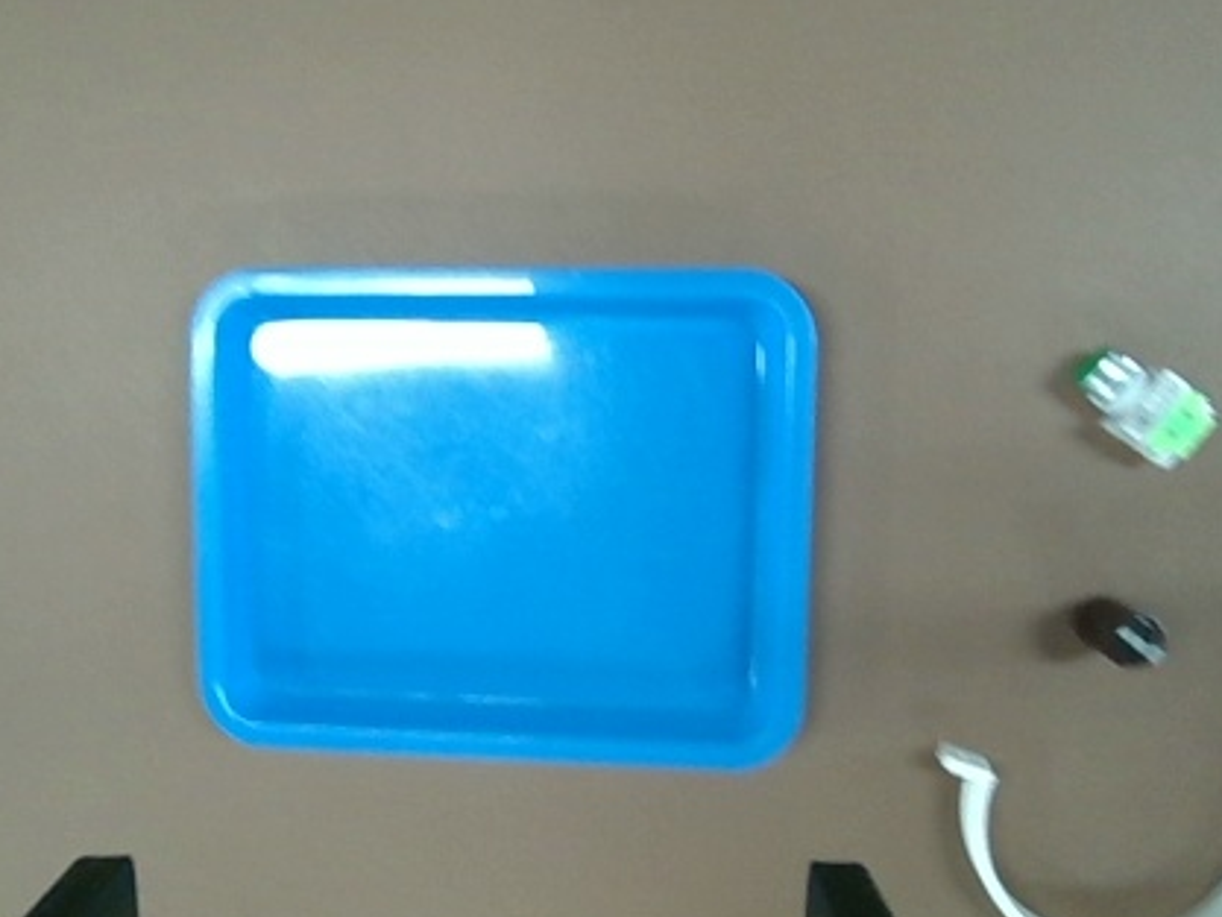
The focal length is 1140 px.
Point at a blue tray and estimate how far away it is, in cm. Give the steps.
Position in the image: (505, 502)
Endpoints: (194, 518), (810, 518)
Span in pixels = 810 - 194 = 616 px
True span ≈ 33.2 cm
Depth = focal length · true span / span in pixels = 1140 · 33.2 / 616 = 61.4 cm
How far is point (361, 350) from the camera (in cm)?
63.1
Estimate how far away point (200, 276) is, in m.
0.635
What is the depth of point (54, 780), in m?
0.677
